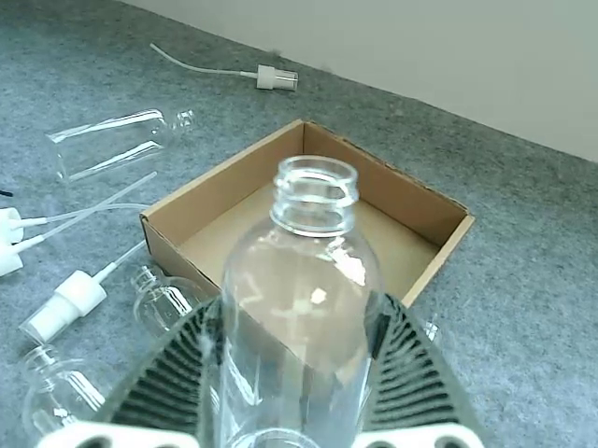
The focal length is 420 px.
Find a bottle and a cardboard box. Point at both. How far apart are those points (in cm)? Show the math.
Bottle: at (88, 149), depth ≈ 33.8 cm
Cardboard box: at (412, 224), depth ≈ 31.7 cm
Offset across the image ≈ 26.1 cm
Depth offset = 33.8 − 31.7 = 2.1 cm
Straight-line distance = √(offset across the image² + depth offset²) = √(26.1² + 2.1²) = 26.2 cm
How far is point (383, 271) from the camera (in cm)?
29.3
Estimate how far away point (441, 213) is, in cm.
29.5
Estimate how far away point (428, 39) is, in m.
0.41
